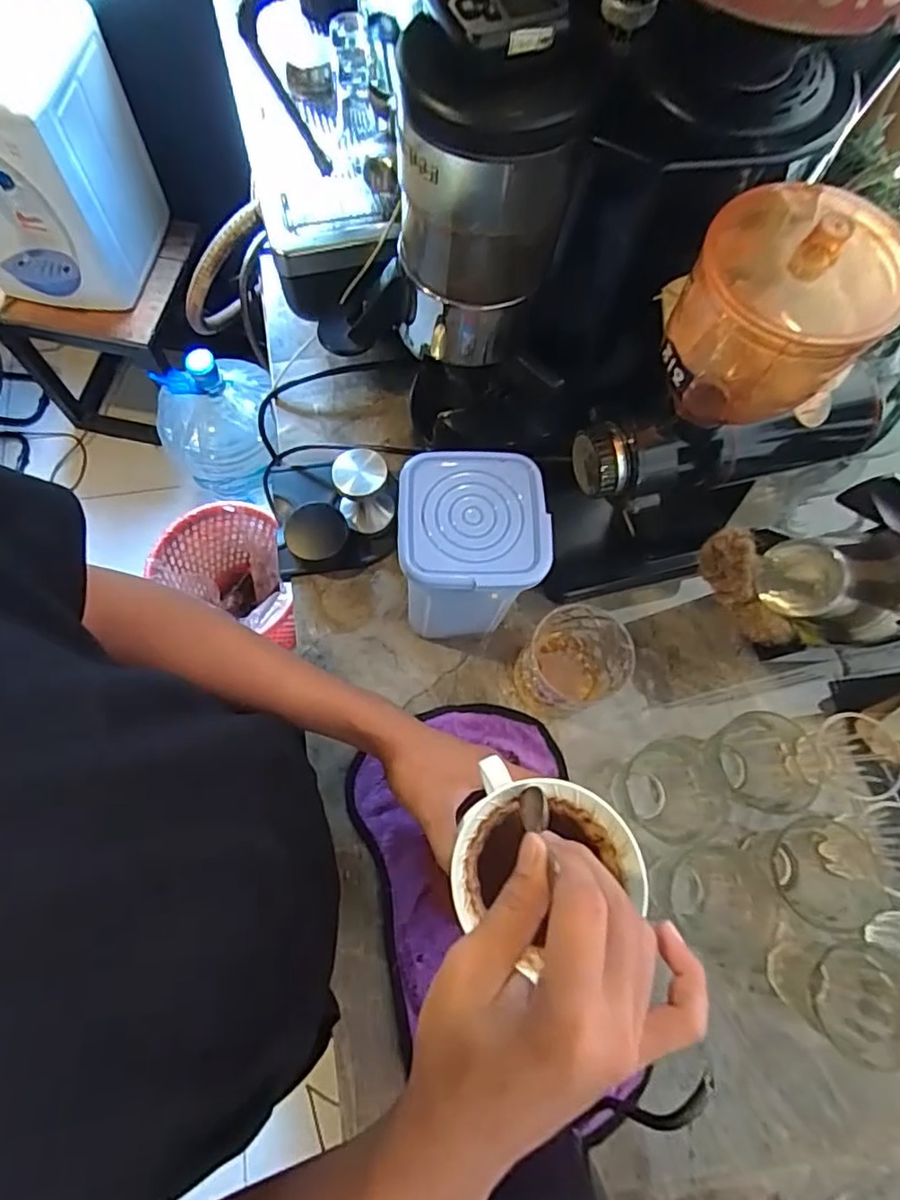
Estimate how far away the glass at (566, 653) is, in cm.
55.0
